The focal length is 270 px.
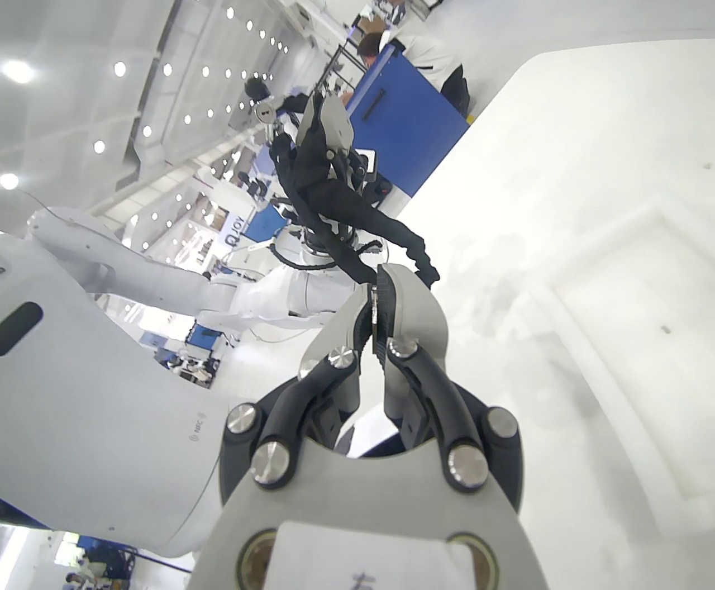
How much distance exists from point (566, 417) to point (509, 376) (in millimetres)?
69

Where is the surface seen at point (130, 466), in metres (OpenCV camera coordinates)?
(-0.272, 0.212, 0.292)

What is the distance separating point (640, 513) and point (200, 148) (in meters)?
7.63

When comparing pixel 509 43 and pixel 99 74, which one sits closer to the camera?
pixel 509 43

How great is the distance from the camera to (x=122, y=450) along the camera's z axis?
0.954 ft

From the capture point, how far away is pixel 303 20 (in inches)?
210.52

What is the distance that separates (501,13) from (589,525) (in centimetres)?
359.3

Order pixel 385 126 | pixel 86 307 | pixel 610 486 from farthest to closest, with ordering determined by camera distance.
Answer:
pixel 385 126 > pixel 86 307 > pixel 610 486

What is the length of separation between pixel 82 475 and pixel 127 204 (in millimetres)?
6447

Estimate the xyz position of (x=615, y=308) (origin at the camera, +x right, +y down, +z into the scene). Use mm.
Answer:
(257, 23, 266)

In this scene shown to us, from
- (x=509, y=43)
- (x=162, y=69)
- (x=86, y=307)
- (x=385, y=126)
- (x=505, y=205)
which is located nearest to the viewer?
(x=86, y=307)

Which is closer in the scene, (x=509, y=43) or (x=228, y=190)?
(x=509, y=43)

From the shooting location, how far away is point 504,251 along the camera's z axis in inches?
16.15

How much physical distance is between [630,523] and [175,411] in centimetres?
49.8

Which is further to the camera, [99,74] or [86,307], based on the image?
[99,74]

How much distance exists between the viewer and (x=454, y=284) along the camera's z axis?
18.13 inches

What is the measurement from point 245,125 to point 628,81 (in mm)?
7401

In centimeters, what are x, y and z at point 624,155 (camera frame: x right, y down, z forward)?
(33.3, -16.7, 32.4)

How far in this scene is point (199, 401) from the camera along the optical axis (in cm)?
39.7

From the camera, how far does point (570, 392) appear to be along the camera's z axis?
0.27 m

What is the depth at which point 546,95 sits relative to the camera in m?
0.49

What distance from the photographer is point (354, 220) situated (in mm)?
255

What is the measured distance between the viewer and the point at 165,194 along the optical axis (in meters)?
5.22
